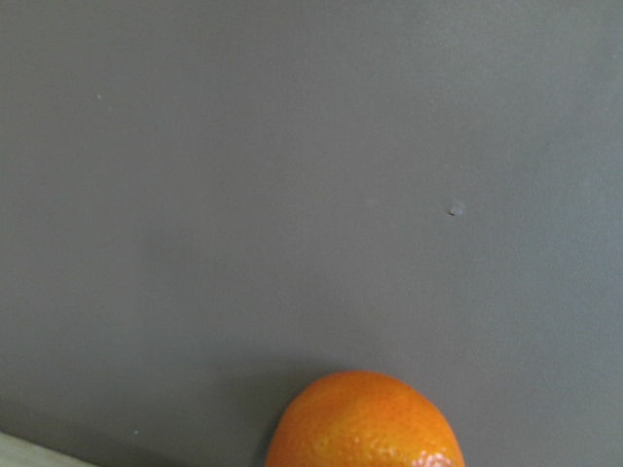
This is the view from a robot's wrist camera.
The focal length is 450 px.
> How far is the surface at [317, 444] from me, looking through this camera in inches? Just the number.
5.7
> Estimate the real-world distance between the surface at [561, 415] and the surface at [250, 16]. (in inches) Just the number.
8.5
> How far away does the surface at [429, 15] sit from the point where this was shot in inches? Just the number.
7.5
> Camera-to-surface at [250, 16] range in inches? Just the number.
7.6
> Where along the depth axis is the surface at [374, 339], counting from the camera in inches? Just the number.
7.6
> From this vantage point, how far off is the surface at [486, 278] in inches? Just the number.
7.5
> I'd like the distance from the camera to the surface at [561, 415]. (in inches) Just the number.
7.5
